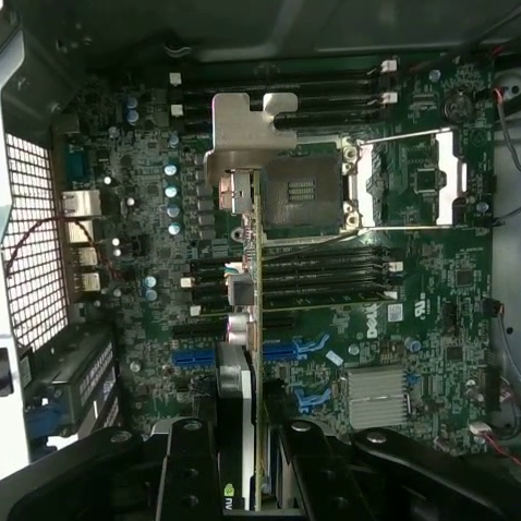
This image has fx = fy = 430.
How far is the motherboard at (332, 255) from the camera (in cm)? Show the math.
Physical size ≈ 30.6 cm
Endpoints: (72, 255), (491, 255)
Apparent size = 491 - 72 = 419 px
Distance = focal length × physical size / apparent size = 430 × 30.6 / 419 = 31.4 cm
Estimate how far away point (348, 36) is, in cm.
27.0
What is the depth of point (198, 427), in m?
0.106
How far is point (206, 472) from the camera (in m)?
0.083
